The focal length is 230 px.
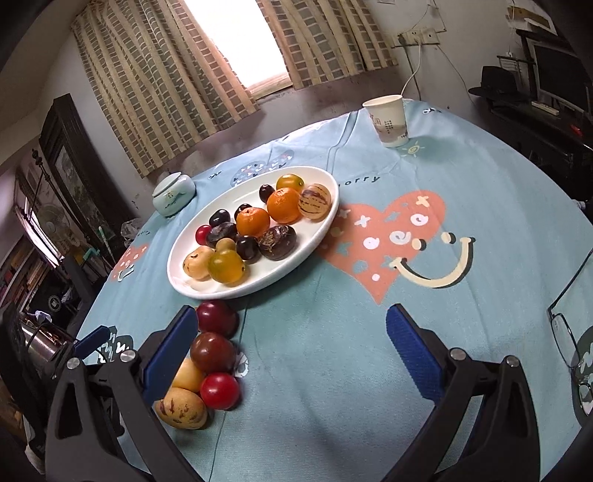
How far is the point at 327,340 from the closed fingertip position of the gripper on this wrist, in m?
0.057

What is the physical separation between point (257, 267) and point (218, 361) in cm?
11.8

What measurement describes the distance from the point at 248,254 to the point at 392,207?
170 mm

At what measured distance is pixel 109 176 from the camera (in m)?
1.254

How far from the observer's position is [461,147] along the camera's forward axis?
0.239 metres

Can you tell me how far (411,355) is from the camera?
0.261 ft

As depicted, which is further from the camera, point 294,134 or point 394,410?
point 294,134

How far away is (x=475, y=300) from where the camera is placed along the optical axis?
123 mm

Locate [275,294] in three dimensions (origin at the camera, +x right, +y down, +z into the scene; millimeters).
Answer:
(-17, 51, 220)

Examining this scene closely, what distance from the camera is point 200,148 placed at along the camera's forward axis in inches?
44.78

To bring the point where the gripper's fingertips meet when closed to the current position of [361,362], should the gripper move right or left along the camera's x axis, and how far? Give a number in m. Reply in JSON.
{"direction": "right", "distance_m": 0.047}

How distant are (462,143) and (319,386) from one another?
0.353 m

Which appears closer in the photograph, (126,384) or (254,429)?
(126,384)

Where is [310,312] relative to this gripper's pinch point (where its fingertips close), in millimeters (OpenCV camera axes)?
(14, 23, 60)

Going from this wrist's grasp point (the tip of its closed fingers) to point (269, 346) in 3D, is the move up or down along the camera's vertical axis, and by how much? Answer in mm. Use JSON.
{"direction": "down", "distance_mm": 52}

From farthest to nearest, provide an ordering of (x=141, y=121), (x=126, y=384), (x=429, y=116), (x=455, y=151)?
(x=141, y=121) → (x=429, y=116) → (x=455, y=151) → (x=126, y=384)

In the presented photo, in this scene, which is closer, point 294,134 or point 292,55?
point 294,134

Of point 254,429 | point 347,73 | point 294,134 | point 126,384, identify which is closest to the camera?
point 126,384

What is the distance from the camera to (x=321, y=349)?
0.522ft

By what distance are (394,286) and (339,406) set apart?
10.3 cm

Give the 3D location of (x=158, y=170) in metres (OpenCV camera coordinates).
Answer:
(-0.873, -0.463, 1.238)

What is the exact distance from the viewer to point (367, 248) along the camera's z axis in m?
0.213

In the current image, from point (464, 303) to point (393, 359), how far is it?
6.7 centimetres

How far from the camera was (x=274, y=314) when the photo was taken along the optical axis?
20.3 cm

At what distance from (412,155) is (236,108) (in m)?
0.912

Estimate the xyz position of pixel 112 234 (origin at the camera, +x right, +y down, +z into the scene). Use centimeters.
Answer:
(-137.2, -5.6, 132.3)

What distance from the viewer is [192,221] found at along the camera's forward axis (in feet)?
1.192
